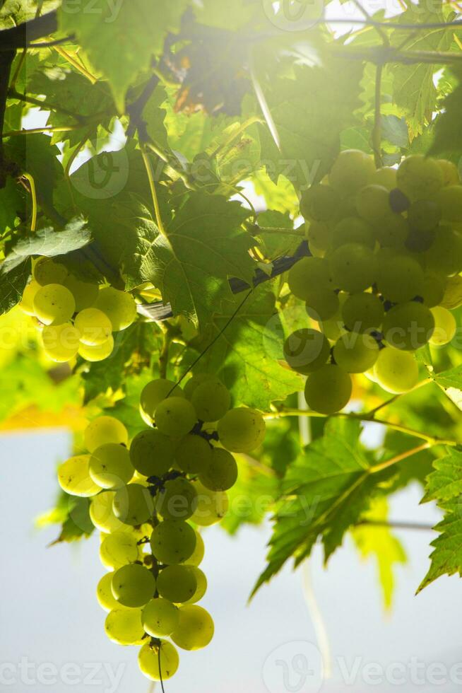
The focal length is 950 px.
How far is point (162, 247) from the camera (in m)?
0.427
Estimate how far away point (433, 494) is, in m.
0.485
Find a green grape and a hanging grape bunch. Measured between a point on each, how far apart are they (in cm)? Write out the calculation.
Green grape: pixel (408, 326), depth ~ 34.8 cm
Hanging grape bunch: pixel (162, 511), depth ~ 41.1 cm
Gap across the image ~ 12.3 cm
Depth gap = 41.1 - 34.8 = 6.3 cm
Total distance = sqrt(gap across the image**2 + depth gap**2) = sqrt(12.3**2 + 6.3**2) = 13.8 cm
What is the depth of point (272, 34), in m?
0.361
